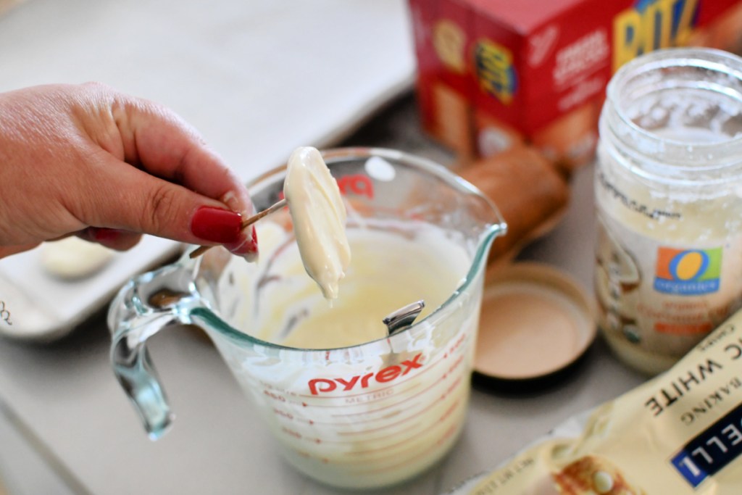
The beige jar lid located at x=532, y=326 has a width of seven centimetres.
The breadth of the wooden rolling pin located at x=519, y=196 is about five centimetres.
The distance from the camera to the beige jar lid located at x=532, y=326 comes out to sixty-two centimetres.
